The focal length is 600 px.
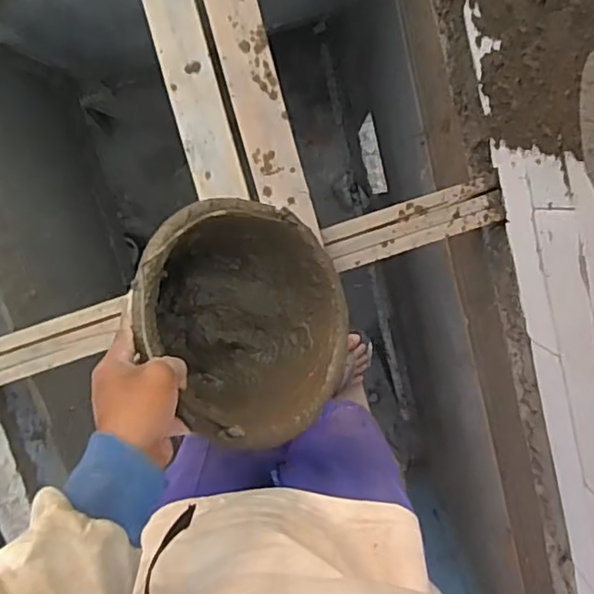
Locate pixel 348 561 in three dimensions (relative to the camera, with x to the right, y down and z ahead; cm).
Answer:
(4.7, 24.4, 55.4)

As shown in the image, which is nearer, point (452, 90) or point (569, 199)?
point (569, 199)

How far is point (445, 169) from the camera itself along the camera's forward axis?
1.596 m

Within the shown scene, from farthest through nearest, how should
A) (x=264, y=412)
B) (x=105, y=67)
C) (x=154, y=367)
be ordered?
(x=105, y=67)
(x=264, y=412)
(x=154, y=367)

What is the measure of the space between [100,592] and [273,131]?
1.048 meters

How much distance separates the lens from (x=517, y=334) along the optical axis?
1418mm

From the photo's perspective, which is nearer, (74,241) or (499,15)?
(499,15)

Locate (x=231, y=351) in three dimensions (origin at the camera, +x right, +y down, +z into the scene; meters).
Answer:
(-0.077, 0.063, 0.708)

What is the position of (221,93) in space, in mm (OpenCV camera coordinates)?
(-161, -435, 1298)

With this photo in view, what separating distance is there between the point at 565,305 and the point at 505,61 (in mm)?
470

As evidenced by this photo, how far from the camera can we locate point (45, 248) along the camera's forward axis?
1.924 metres

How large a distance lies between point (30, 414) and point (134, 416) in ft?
4.317

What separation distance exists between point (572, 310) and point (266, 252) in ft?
2.208

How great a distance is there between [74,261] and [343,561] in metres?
1.726

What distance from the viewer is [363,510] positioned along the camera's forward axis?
62.2 cm

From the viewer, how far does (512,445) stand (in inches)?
67.75

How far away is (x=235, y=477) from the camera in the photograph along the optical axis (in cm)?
69.6

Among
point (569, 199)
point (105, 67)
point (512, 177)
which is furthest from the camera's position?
point (105, 67)

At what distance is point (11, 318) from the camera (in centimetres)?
164.0

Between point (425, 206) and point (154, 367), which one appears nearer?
point (154, 367)

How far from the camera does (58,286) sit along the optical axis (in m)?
1.913

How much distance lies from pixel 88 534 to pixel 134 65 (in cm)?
259.0

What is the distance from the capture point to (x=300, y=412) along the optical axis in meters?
0.639
